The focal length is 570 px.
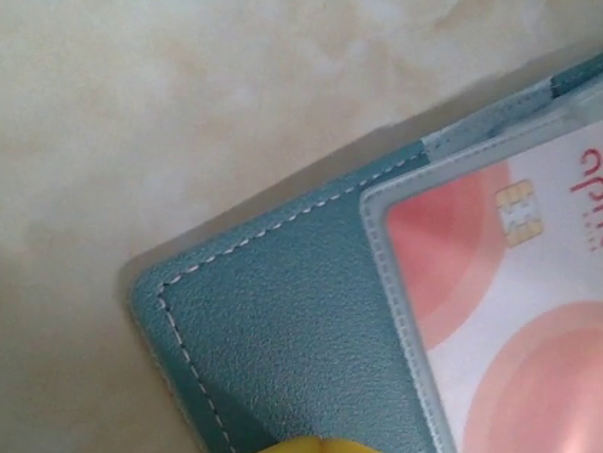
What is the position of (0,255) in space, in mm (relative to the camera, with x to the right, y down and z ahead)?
(-38, 4, 72)

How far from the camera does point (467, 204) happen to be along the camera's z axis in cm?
10.3

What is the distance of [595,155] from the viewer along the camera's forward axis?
0.369 feet

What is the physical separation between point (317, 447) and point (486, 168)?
0.191ft

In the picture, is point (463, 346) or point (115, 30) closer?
point (115, 30)

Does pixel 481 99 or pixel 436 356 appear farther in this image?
pixel 481 99

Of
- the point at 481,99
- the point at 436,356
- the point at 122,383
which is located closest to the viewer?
the point at 122,383

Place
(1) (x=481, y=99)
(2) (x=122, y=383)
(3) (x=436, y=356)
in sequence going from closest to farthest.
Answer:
(2) (x=122, y=383) → (3) (x=436, y=356) → (1) (x=481, y=99)

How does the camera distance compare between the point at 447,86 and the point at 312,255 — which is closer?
the point at 312,255

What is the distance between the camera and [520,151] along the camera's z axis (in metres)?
0.107

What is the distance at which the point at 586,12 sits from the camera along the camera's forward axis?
0.478ft

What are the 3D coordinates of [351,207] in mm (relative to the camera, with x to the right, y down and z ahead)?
(9, -3, 96)

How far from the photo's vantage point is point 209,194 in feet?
0.289

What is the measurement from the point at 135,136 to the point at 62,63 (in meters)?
0.013

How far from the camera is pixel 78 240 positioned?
0.254 feet

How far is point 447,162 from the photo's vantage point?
0.102m

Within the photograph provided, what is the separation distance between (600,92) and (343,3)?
0.067 metres

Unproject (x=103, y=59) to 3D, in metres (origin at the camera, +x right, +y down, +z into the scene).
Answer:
(-0.027, -0.023, 0.080)

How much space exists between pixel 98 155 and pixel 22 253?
0.054 feet

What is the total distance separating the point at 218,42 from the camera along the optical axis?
0.295ft

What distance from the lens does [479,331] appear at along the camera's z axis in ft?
0.341

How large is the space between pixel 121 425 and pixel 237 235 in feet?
0.107

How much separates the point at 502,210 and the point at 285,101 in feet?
0.147
